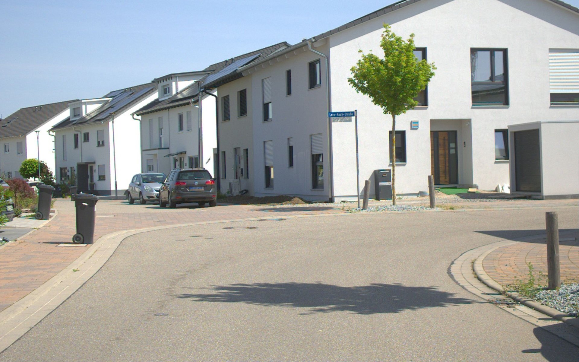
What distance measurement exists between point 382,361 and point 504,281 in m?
5.82

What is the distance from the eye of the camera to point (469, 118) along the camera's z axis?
39082mm

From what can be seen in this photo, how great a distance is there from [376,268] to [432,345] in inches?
255

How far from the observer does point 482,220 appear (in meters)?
26.3

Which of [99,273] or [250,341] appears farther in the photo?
[99,273]

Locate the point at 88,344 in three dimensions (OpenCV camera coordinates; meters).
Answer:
(-1.72, 1.44, 8.92)

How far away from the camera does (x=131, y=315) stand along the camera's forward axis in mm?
10770

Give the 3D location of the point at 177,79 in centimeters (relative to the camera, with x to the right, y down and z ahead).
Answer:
(-765, -678, 7186)

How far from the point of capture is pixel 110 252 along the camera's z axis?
59.9 feet

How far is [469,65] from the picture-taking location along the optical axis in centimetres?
3901

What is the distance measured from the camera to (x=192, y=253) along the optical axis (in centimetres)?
1816

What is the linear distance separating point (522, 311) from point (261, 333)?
10.6ft

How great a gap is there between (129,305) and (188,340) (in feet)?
7.91

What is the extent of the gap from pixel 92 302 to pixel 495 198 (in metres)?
26.9

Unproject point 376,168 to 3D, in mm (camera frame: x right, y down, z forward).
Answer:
(3273, -333, 37977)

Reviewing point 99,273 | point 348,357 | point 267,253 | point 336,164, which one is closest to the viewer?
point 348,357

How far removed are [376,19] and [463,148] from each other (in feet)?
21.2

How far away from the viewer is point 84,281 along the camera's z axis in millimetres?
13836

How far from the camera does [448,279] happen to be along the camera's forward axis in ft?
46.6

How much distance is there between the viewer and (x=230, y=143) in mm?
55449

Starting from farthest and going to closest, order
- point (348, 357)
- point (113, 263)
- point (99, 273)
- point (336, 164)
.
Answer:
point (336, 164) → point (113, 263) → point (99, 273) → point (348, 357)

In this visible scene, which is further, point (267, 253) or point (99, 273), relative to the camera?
point (267, 253)
